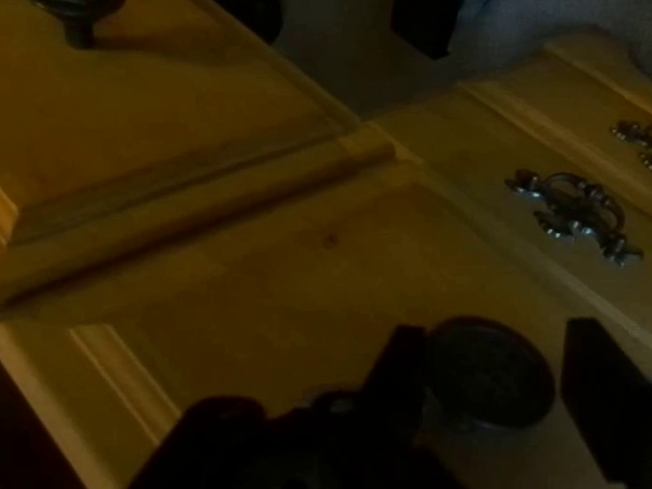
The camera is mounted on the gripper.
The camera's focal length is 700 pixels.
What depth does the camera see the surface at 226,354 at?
I'd estimate 18.5 cm.

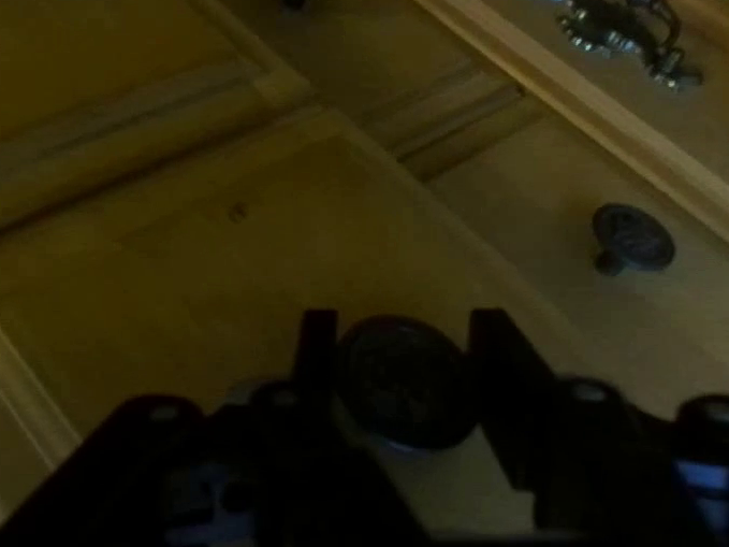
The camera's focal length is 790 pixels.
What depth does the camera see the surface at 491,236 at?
I'd estimate 29.2 cm.

